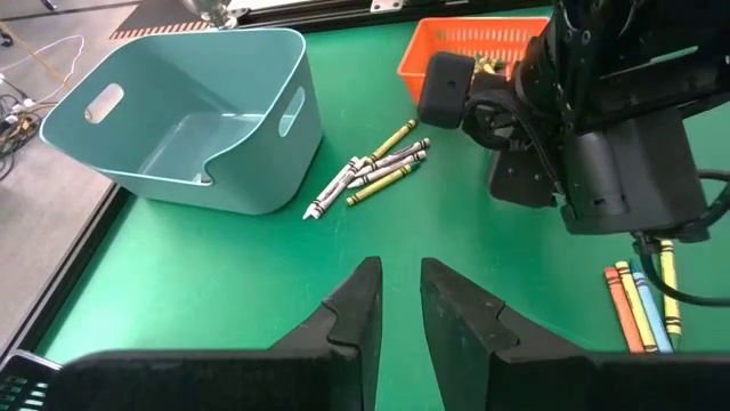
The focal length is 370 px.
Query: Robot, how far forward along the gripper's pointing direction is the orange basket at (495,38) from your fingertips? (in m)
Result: About 0.397 meters, forward only.
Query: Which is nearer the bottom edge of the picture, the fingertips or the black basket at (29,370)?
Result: The black basket at (29,370) is closer to the bottom edge than the fingertips.
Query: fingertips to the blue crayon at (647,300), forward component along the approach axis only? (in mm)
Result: That'd be 140 millimeters.
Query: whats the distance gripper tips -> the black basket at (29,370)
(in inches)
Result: Close to 15.2 inches.
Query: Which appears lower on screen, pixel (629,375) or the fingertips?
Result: Pixel (629,375) is lower in the picture.
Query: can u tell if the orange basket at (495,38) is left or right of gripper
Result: Should be right.
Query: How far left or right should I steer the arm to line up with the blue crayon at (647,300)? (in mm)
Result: Just about 200 millimeters right.
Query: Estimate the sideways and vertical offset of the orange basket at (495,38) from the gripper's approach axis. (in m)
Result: You'd move 0.144 meters right and 0.098 meters up.
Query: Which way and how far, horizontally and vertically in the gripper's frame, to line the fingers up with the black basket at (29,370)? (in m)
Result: The gripper should go 0.303 meters left and 0.183 meters down.
